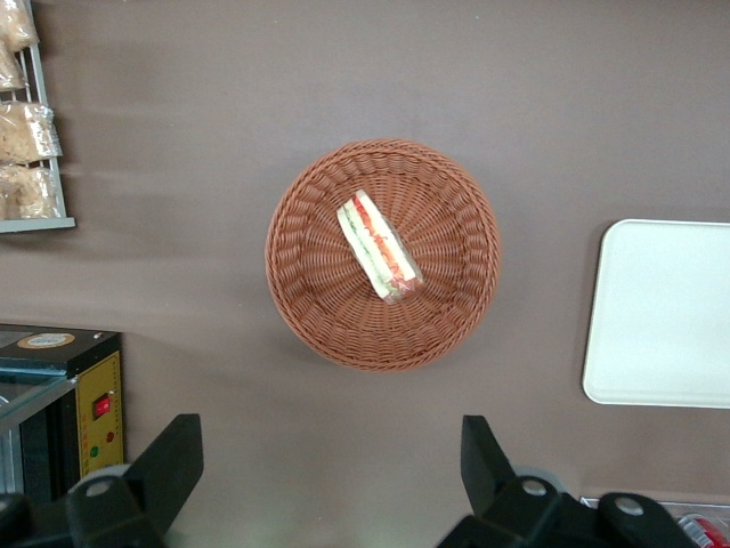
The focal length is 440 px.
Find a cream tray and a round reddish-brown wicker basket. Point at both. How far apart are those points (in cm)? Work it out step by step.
Cream tray: pixel (667, 314), depth ≈ 61.9 cm
Round reddish-brown wicker basket: pixel (297, 297), depth ≈ 58.5 cm
Offset in the image plane ≈ 51.7 cm
Depth offset = 61.9 - 58.5 = 3.4 cm
Total distance = sqrt(offset in the image plane^2 + depth offset^2) = sqrt(51.7^2 + 3.4^2) = 51.8 cm
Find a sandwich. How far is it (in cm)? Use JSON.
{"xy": [380, 247], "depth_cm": 50.4}
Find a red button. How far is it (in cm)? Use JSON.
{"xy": [102, 407], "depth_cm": 58.3}
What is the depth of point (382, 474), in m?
0.669
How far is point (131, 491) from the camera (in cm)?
10.9
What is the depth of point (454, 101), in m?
0.571
